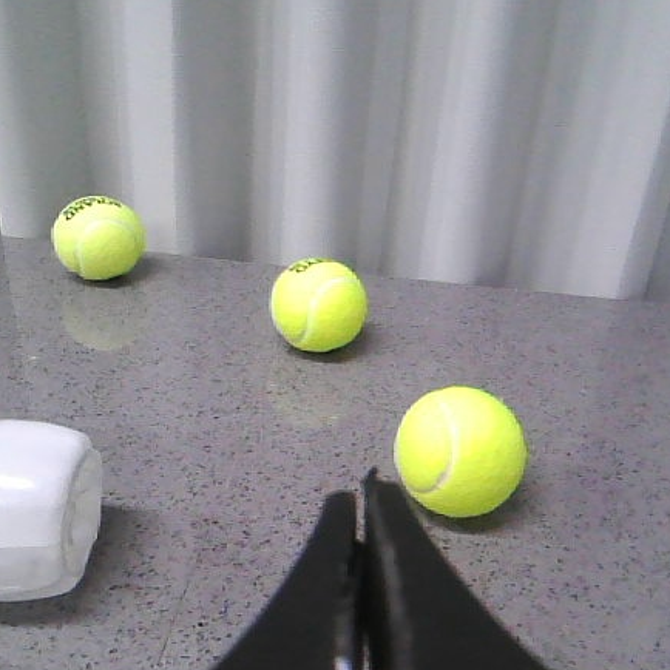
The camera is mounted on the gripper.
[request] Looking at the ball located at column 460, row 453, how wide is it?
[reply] 66 millimeters
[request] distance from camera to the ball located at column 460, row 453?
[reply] 368 millimeters
